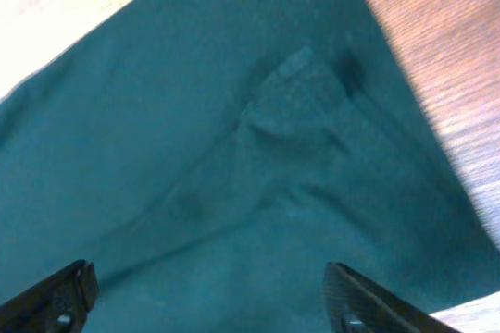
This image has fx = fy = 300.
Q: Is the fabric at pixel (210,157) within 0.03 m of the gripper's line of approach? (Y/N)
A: Y
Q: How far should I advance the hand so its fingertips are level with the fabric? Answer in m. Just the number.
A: 0.125
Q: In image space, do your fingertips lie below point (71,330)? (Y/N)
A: N
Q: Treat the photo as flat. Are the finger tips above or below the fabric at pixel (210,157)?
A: below
